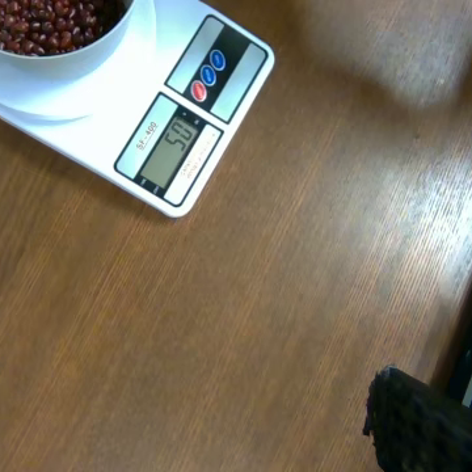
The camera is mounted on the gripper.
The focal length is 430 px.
Prompt: how much sideways and how much vertical for the gripper to target the scale at (180,105)
Response: right 0.2 cm, then up 2.1 cm

Prompt: distance gripper fingertips→the lit display at (177,137)?
Response: about 23.8 cm

Prompt: Project the fingertip-to-scale at (180,105) vector onto the approach axis: how long is it?
Response: about 25.0 cm

